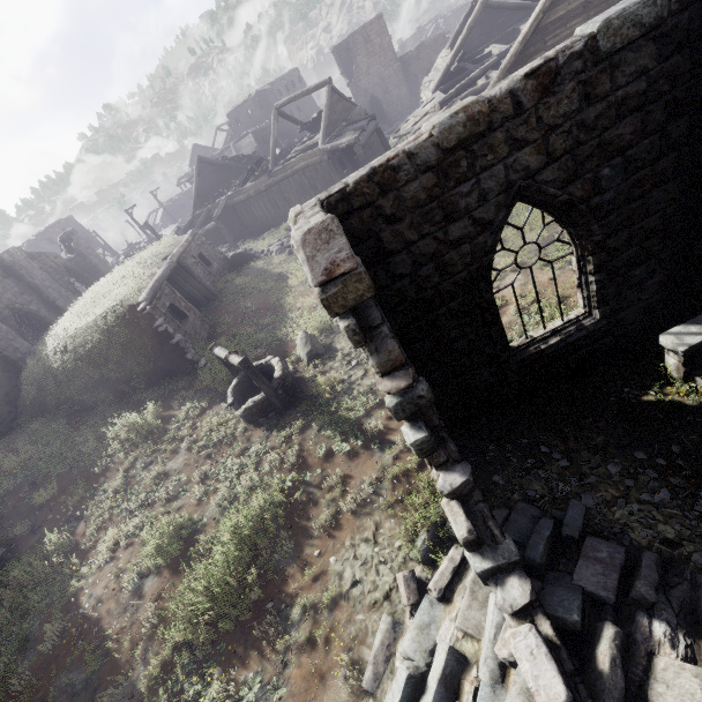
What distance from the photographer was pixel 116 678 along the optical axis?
5979 mm

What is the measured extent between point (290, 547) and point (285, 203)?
82.1 ft

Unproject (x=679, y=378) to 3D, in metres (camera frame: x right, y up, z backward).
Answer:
(5.69, -0.47, -6.48)

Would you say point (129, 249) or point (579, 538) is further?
point (129, 249)

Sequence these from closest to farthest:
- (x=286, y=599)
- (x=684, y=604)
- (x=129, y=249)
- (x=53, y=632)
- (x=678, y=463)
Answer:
(x=684, y=604)
(x=678, y=463)
(x=286, y=599)
(x=53, y=632)
(x=129, y=249)

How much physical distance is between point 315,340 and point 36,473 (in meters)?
9.49

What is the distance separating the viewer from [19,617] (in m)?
7.55

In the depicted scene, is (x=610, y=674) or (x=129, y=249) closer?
(x=610, y=674)

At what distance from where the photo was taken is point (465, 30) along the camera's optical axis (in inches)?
831

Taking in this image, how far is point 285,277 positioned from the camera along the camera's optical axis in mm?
17673

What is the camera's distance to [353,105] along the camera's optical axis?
2834 centimetres

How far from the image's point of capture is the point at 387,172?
491cm

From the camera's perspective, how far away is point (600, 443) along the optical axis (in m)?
6.33

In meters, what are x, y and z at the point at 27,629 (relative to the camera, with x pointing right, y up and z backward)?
(-6.43, -5.53, -7.23)

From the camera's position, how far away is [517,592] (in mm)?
4127

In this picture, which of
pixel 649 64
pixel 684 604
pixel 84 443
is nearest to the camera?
pixel 684 604

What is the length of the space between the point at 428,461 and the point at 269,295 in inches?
525

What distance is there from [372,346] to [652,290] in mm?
5888

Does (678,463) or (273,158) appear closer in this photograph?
(678,463)

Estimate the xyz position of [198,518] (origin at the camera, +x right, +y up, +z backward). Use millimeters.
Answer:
(-3418, -3743, -8188)

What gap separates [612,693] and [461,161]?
6.07 metres

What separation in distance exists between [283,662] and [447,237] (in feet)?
22.8

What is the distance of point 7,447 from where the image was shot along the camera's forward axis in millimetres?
12440
